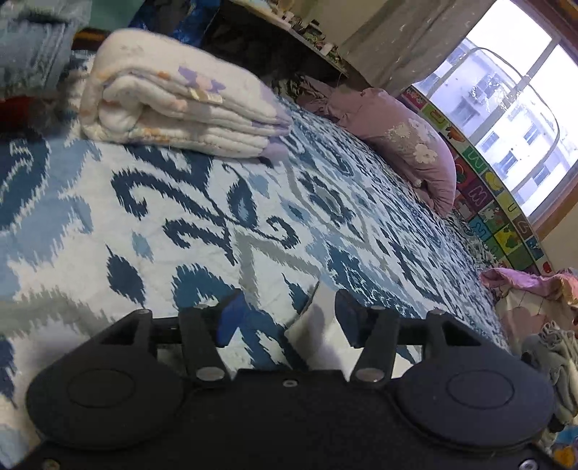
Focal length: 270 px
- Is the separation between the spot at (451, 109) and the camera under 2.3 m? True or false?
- true
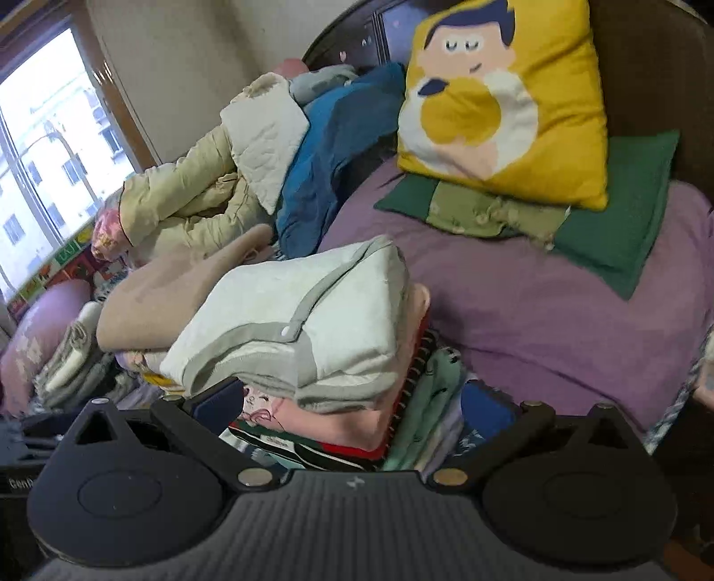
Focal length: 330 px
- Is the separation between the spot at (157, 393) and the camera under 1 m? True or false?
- true
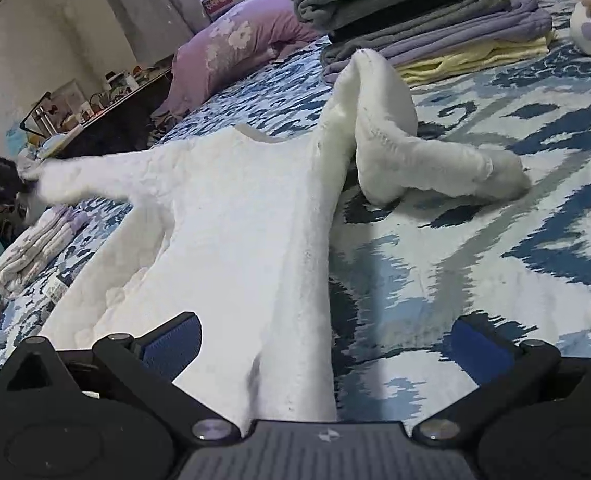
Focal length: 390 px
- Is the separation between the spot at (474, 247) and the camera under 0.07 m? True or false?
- false
